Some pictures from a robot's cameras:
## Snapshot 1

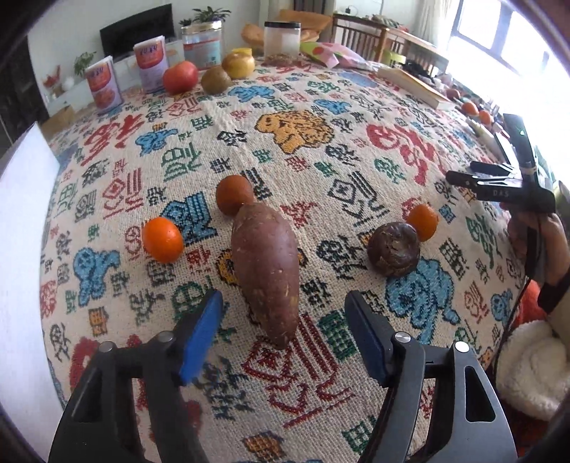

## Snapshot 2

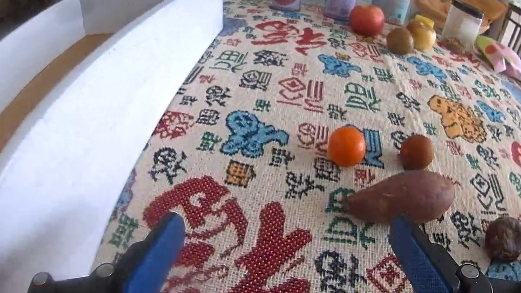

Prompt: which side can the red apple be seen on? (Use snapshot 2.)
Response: Right

